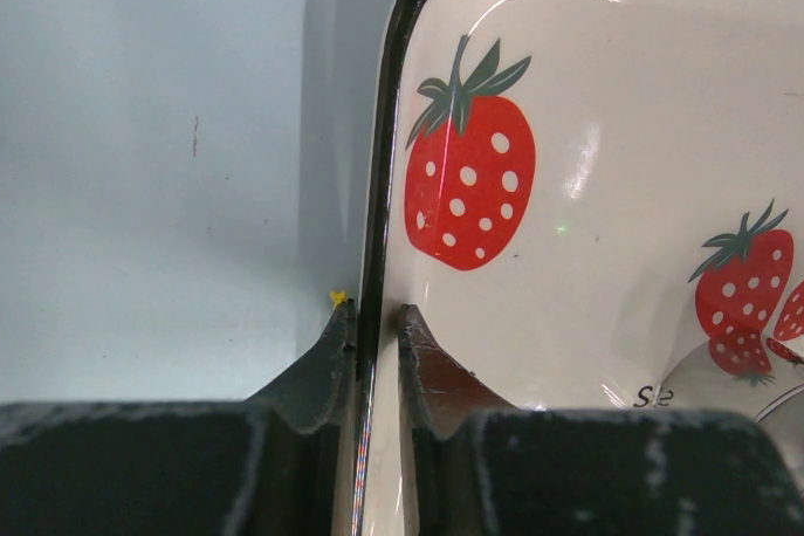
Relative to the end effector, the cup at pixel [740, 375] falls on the right.
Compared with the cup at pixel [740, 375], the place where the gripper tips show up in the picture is higher.
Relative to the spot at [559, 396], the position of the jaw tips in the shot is higher.
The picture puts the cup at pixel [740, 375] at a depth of 18.8 centimetres.
